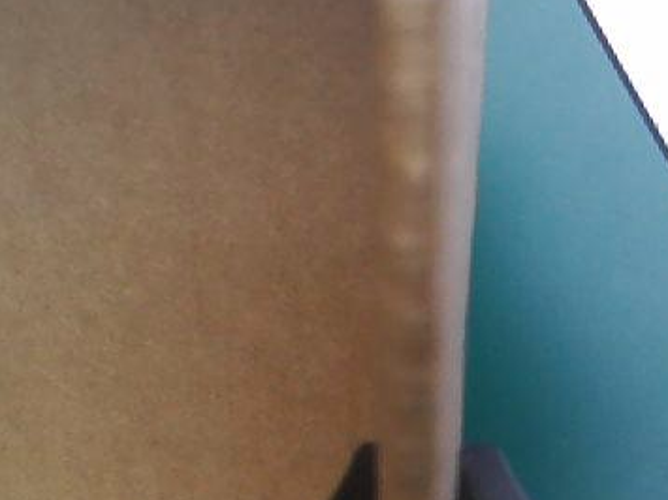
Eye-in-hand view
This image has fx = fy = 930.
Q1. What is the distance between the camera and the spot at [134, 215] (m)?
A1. ~0.177 metres

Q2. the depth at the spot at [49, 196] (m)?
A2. ~0.180 metres

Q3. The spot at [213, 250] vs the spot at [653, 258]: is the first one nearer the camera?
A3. yes

